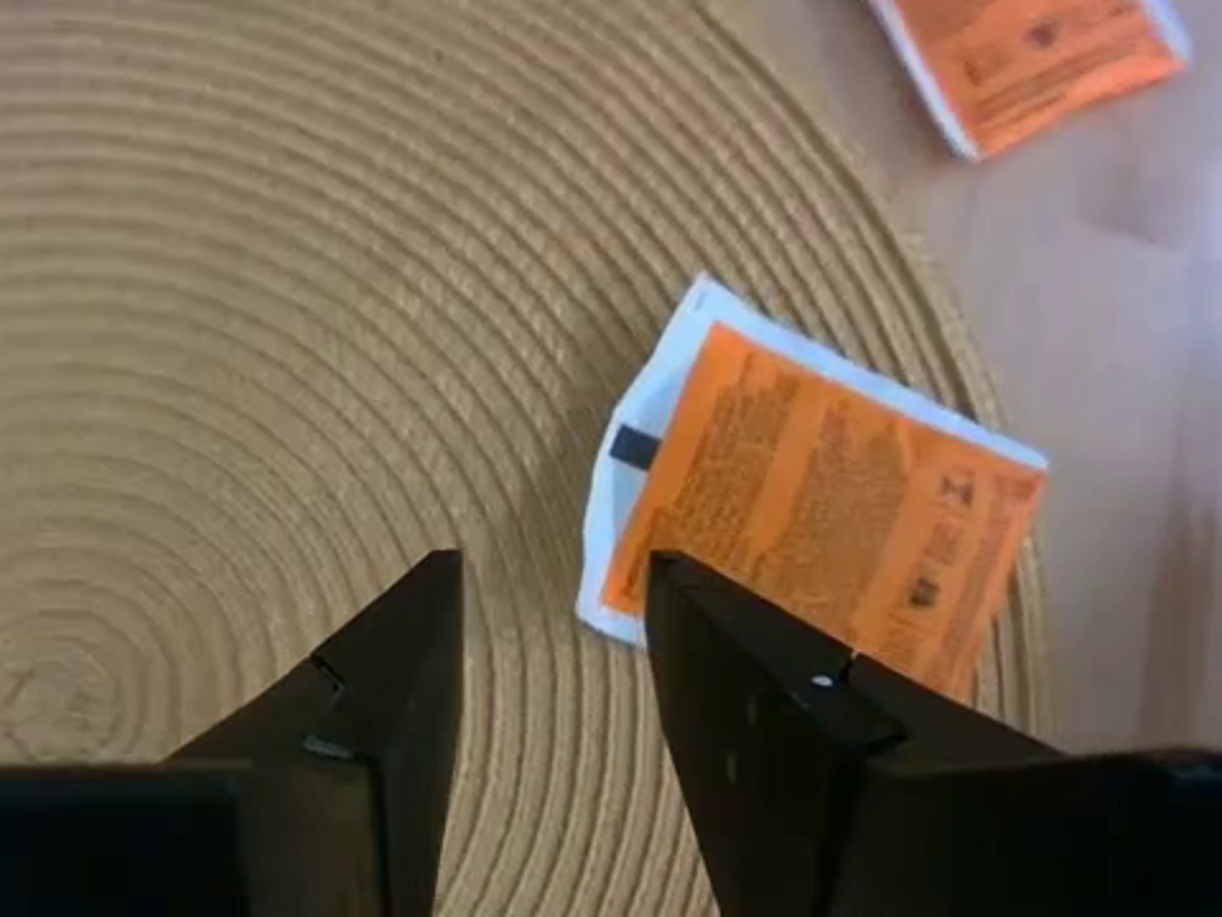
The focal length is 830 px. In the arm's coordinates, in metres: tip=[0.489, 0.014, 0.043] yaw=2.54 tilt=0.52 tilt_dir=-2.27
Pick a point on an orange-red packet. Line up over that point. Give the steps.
Orange-red packet: pixel (849, 508)
Going straight down, the gripper lands at: (534, 589)
Error right in the picture ≈ 0.057 m
Error up in the picture ≈ 0.015 m
Picture right, in the arm's axes = (cos(yaw), sin(yaw)) = (cos(2.54), sin(2.54)) = (-0.824, 0.566)
Picture up, in the arm's axes = (-sin(yaw), cos(yaw)) = (-0.566, -0.824)
Move = error right * picture right + error up * picture up = 0.057 * (-0.824, 0.566) + 0.015 * (-0.566, -0.824) = (-0.055, 0.020) m
Goal = tip + move = (0.489, 0.014) + (-0.055, 0.020) = (0.434, 0.034) m
Distance to move = sqrt((-0.055)^2 + 0.020^2) = 0.059 m
Lined up before the move (within 0.02 m)? 0.059 >= 0.02, so no
